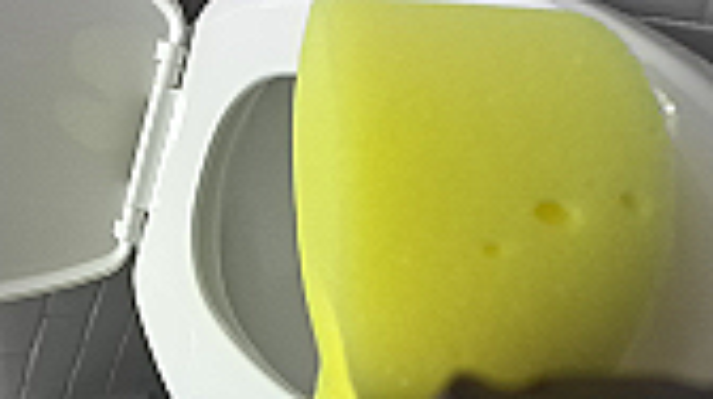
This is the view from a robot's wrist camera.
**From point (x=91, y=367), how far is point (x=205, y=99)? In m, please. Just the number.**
0.742

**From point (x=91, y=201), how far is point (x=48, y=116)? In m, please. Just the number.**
0.087

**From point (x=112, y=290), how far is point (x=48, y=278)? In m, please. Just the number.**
0.417

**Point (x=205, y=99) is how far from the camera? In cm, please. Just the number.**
33.3

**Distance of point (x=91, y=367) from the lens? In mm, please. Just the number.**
772

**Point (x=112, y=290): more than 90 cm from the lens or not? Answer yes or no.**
No.

